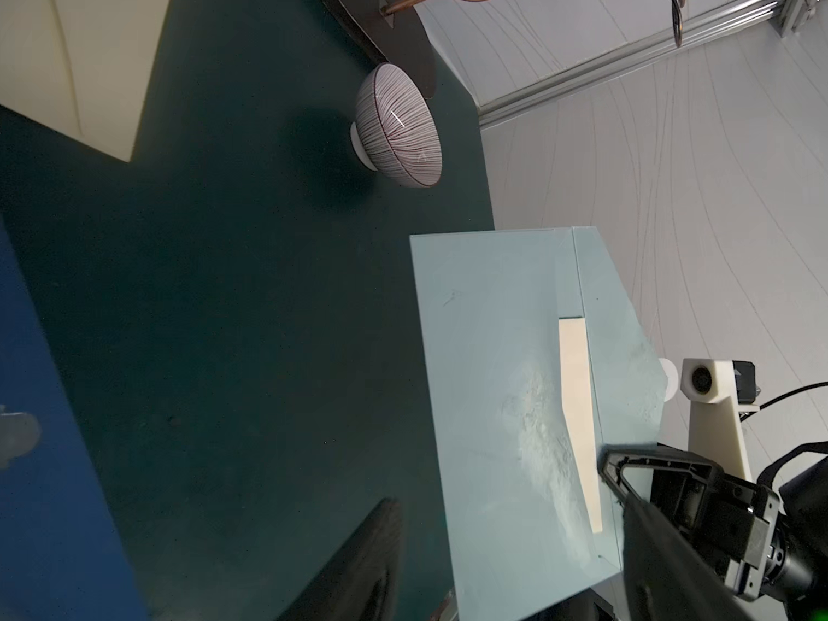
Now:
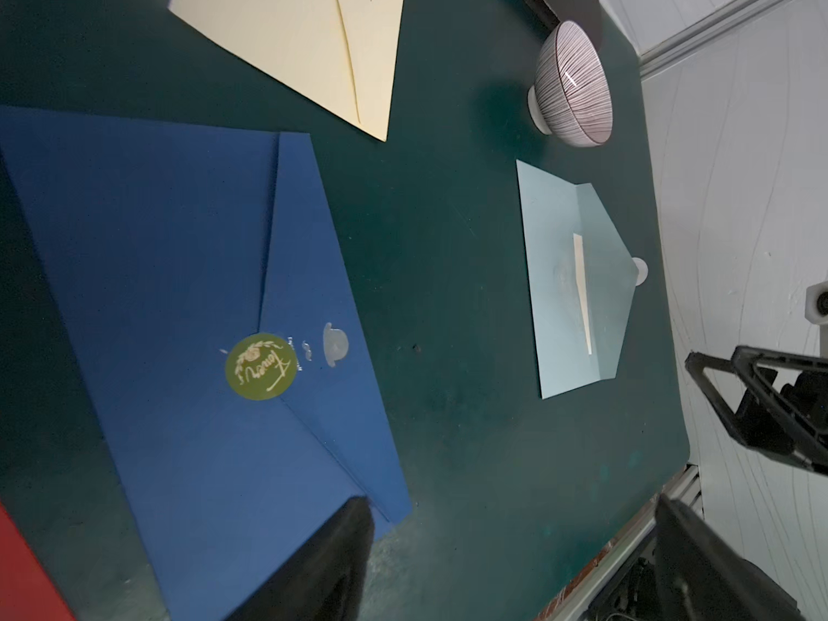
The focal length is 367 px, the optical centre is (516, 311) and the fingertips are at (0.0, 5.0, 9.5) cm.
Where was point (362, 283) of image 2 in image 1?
[77, 344]
